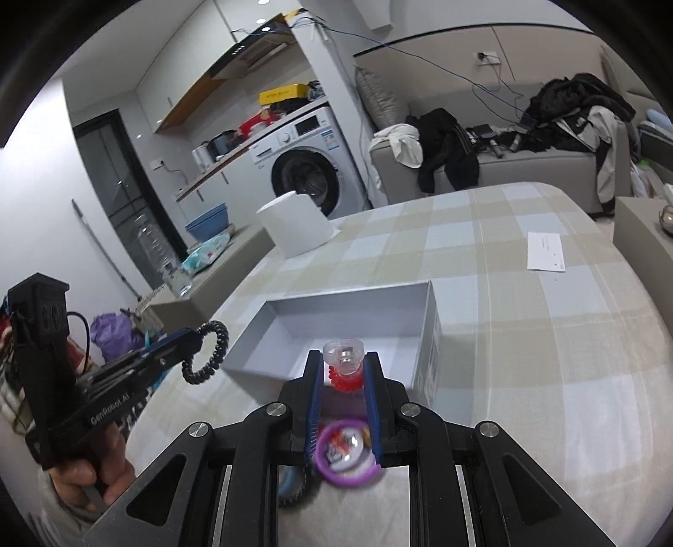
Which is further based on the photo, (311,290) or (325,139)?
(325,139)

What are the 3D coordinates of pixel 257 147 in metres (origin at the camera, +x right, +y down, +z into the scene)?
(-0.542, -0.900, 1.370)

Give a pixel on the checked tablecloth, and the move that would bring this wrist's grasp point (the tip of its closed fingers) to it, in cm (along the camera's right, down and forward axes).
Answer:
(526, 337), offset (15.8, 0.3, 5.4)

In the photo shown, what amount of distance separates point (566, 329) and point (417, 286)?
0.486 feet

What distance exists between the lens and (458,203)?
0.443m

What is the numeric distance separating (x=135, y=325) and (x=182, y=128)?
2.178 meters

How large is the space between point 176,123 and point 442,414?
117.79 inches

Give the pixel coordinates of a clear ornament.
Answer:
(343, 362)

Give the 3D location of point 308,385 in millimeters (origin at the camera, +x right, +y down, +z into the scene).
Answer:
(-13, 34, 90)

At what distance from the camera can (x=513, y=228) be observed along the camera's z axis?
311 millimetres

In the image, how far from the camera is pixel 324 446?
17.4 cm

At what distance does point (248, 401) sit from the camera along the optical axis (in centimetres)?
25.5

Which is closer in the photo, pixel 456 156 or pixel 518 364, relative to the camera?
pixel 518 364

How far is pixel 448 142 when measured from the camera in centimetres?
101.4

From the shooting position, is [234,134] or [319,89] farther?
[234,134]

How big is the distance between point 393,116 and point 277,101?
71.2 centimetres

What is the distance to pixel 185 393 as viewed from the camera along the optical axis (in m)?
0.305

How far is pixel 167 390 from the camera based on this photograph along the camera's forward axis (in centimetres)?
32.7

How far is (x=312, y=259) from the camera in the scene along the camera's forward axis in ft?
1.604
